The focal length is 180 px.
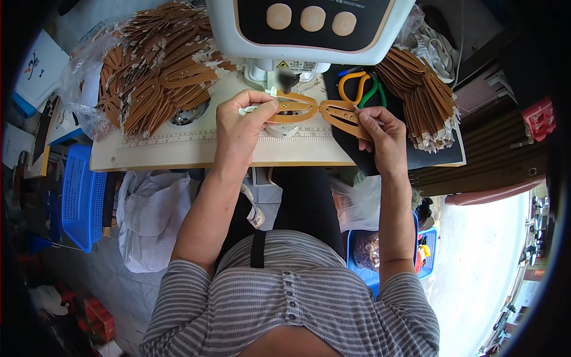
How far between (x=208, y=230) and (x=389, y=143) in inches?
11.42

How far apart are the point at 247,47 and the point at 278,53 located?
1.8 cm

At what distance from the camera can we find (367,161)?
286mm

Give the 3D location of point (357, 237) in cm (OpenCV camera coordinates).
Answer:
(42.9, 35.6, 93.6)

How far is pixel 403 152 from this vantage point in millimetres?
227

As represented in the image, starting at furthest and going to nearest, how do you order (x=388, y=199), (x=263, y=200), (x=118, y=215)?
(x=263, y=200)
(x=118, y=215)
(x=388, y=199)

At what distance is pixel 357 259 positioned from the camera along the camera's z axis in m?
0.88

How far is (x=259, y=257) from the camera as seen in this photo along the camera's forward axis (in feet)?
1.04

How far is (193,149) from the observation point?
0.929 feet

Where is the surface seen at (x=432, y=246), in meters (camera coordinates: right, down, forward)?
(1.308, 0.624, 1.094)

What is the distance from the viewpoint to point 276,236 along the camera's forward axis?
1.315 ft

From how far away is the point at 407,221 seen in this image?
26.0cm

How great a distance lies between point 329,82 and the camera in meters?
0.31

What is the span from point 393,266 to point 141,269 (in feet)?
2.25

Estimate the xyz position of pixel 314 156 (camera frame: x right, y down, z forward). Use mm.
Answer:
(54, -30, 294)

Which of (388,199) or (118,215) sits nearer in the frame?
(388,199)

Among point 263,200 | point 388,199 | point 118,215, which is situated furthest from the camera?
point 263,200

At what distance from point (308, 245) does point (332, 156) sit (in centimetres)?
20.8

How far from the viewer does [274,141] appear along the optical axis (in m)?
0.29

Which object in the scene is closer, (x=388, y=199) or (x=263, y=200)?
(x=388, y=199)

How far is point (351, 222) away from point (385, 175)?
23.77 inches

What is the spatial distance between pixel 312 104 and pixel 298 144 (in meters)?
0.07
